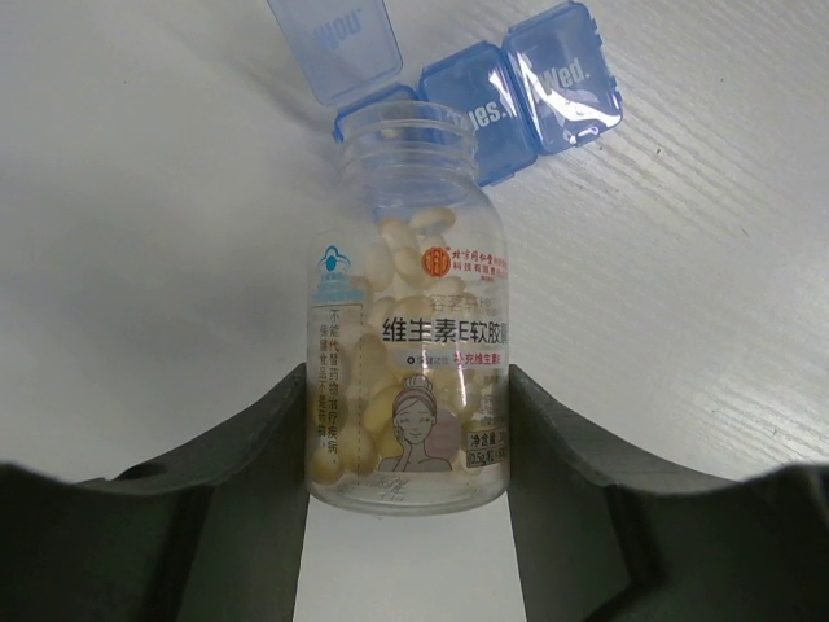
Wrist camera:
(1) Estimate the actual length of the bottle.
Solution: It comes to about 9.2 cm.
(2) How broad is the bottle?
Solution: The bottle: about 4.7 cm.
(3) what is distance of the bottle to the camera
Solution: That's 10.7 cm.
